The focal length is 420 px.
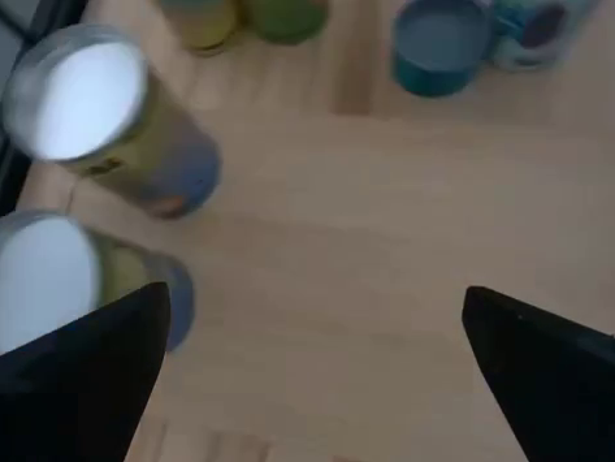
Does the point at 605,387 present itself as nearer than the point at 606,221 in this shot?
Yes

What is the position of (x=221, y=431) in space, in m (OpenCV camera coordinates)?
(-0.048, 0.112, 0.231)

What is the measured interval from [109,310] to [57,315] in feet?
0.315

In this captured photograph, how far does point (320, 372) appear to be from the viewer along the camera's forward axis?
233 mm

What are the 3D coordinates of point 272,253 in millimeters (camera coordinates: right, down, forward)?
(-21, 13, 254)

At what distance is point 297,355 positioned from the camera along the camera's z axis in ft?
0.776

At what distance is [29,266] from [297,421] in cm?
15.3

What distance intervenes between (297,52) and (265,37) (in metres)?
0.028

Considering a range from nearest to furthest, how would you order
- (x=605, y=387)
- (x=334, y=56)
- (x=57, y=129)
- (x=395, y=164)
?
1. (x=605, y=387)
2. (x=57, y=129)
3. (x=395, y=164)
4. (x=334, y=56)

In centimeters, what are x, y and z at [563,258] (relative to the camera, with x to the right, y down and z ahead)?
(13.7, 1.5, 23.0)

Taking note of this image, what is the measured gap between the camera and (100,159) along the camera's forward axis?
181 millimetres

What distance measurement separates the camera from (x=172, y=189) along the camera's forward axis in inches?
9.22

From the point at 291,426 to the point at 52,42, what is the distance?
0.226 metres

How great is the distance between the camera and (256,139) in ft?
0.897

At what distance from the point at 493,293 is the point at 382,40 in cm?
27.3

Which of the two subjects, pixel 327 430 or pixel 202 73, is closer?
pixel 327 430

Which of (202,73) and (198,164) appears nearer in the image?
(198,164)

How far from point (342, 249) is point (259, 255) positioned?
0.165 ft

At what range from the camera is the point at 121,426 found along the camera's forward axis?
7.9 centimetres

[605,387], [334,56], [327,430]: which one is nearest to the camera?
[605,387]

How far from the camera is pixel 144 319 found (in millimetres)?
87

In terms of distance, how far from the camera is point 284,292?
0.809 feet

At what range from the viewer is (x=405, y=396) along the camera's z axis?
22.4 centimetres
